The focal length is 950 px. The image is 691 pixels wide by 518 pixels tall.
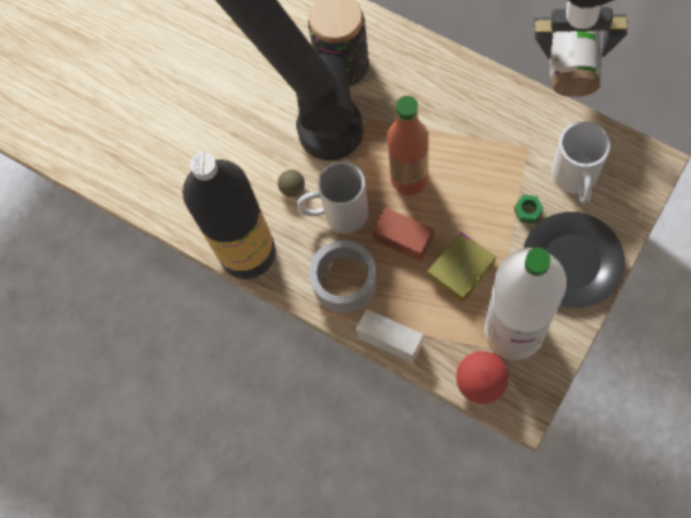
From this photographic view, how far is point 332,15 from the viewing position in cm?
143.0

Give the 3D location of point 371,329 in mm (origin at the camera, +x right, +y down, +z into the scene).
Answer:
(38, 101, 1353)

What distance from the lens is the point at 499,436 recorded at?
212.5 centimetres

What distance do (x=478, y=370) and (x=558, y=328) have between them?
0.530 feet

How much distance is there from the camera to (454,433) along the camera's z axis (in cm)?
213.6

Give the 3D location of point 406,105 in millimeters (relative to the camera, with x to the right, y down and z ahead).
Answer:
(82, -205, 1267)

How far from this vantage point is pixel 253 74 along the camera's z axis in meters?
1.569

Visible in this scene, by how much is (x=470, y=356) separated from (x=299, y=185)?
0.375m

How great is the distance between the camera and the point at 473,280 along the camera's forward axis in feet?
4.550

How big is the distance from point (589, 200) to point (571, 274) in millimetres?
113

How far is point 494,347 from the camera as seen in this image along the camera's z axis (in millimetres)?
1357

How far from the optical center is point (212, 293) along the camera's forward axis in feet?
7.532

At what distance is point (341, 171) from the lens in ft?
4.611

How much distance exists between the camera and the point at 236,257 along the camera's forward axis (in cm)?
135.9

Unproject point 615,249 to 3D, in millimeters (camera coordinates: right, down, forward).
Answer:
(406, -13, 1405)
